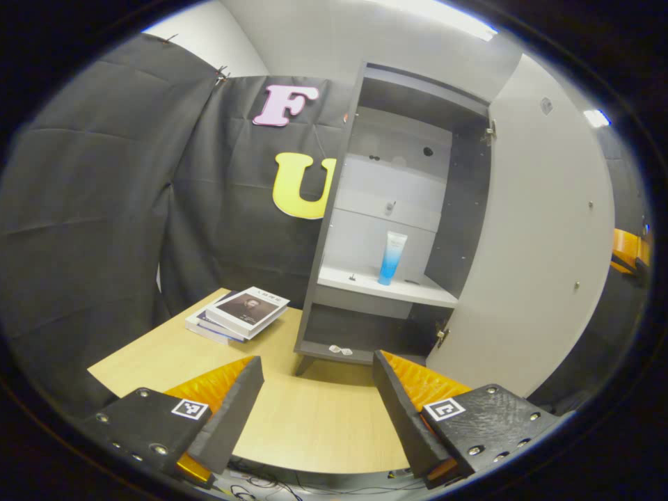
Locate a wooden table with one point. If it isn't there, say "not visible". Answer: 305,417
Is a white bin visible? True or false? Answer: false
